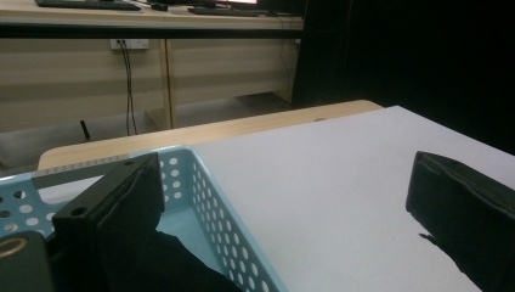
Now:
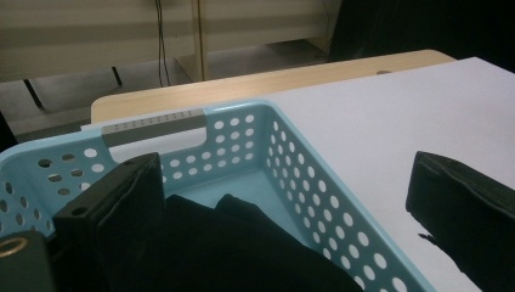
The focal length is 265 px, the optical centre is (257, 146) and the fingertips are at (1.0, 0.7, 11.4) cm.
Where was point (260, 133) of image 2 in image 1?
[185, 174]
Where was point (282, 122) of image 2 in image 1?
[197, 162]
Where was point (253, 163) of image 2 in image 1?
[182, 201]
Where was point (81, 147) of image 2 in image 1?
[10, 190]
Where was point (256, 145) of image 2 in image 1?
[183, 185]
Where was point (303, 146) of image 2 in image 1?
[209, 181]
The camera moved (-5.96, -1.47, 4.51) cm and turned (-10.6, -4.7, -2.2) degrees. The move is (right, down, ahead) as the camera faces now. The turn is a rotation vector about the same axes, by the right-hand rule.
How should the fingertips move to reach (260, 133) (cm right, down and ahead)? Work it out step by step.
Same point in image 1: (185, 174)
Lens distortion: small
With the camera's turn undone = (185, 174) rotated by (10.6, 4.7, 2.2) degrees = (208, 122)
Disparity in x = 208 - 260 = -52 px
Pixels from centre = 208 - 257 = -49 px
Depth = (focal length * move right - pixels from centre * move ahead) / disparity = (265 * (-5.96) - (-49) * 4.51) / (-52) = (-1579.4 - (-220.99)) / (-52) = -1358.41 / (-52) = 26.1 cm
Right of the camera = (x - centre x) * depth / focal length = (260 - 257) * 26.1 / 265 = 0.3 cm
Down from the camera = (y - centre y) * depth / focal length = (133 - 146) * 26.1 / 265 = -1.3 cm
From the fingertips = (right, down, depth) - fingertips = (0.3, -1.3, 26.1) - (1.0, 0.7, 11.4) = (-0.7, -2.0, 14.7) cm
Between the fingers? no
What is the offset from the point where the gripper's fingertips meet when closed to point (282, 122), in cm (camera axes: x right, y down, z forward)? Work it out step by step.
Same point in image 1: (197, 162)
Lens distortion: small
With the camera's turn undone = (197, 162) rotated by (10.6, 4.7, 2.2) degrees = (220, 111)
Disparity in x = 220 - 282 = -62 px
Pixels from centre = 220 - 257 = -37 px
Depth = (focal length * move right - pixels from centre * move ahead) / disparity = (265 * (-5.96) - (-37) * 4.51) / (-62) = (-1579.4 - (-166.87)) / (-62) = -1412.53 / (-62) = 22.8 cm
Right of the camera = (x - centre x) * depth / focal length = (282 - 257) * 22.8 / 265 = 2.2 cm
Down from the camera = (y - centre y) * depth / focal length = (122 - 146) * 22.8 / 265 = -2.1 cm
From the fingertips = (right, down, depth) - fingertips = (2.2, -2.1, 22.8) - (1.0, 0.7, 11.4) = (1.2, -2.8, 11.4) cm
Between the fingers? no
